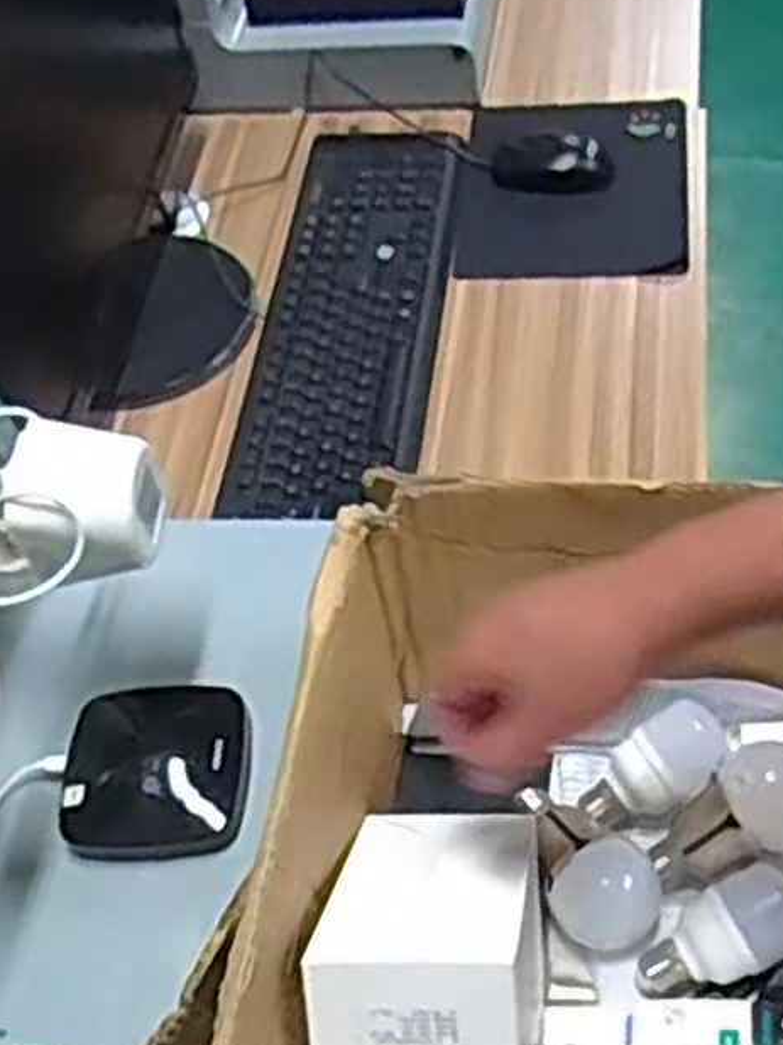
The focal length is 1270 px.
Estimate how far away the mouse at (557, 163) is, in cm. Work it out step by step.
Endpoints: (486, 164), (612, 163)
Physical size ≈ 11.1 cm
Size in the image = √((612 - 486)² + (164 - 163)²) = 126 px
Distance = focal length × physical size / size in the image = 1270 × 11.1 / 126 = 111.9 cm
